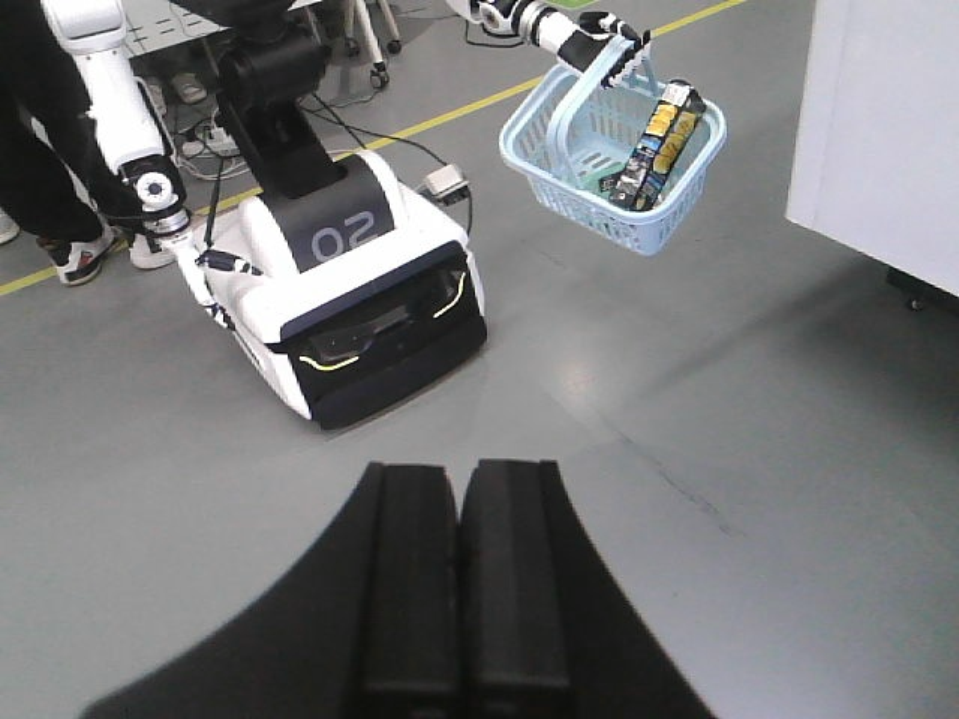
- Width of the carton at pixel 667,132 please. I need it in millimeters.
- 63 mm
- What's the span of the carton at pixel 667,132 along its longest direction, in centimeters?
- 19.0 cm
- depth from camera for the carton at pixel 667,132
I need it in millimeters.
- 1048 mm
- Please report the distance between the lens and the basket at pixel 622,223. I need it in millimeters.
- 1072 mm
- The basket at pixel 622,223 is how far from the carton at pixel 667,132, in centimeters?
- 14.1 cm
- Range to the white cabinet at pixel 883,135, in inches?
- 37.8 in
